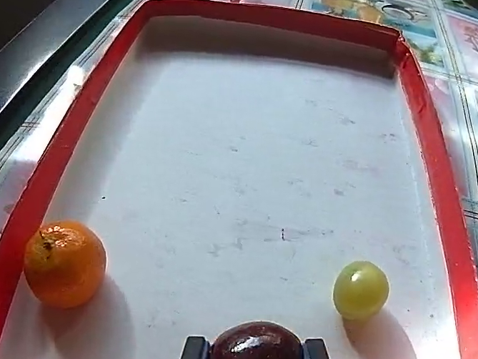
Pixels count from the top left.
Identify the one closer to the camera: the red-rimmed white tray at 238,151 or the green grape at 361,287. the green grape
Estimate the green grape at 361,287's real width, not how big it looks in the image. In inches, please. around 0.9 in
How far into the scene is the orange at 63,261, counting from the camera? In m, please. around 0.163 m
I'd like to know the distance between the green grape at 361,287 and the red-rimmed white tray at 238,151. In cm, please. around 11.1 cm
